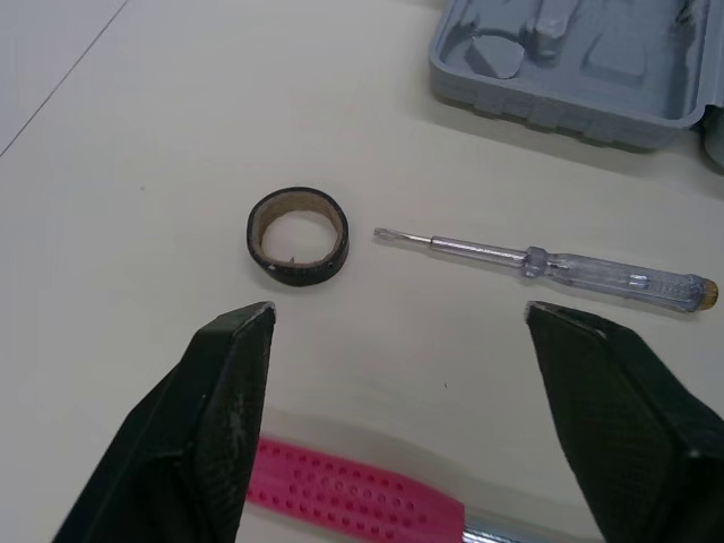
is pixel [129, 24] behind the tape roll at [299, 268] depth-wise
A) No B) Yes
B)
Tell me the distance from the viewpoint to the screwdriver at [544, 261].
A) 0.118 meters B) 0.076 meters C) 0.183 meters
C)
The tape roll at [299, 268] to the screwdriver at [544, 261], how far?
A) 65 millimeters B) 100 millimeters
B)
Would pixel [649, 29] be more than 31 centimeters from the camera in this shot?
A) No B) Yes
A)
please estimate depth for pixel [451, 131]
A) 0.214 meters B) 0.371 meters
A)
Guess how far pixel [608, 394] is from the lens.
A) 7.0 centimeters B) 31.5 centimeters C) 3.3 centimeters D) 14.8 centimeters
A)
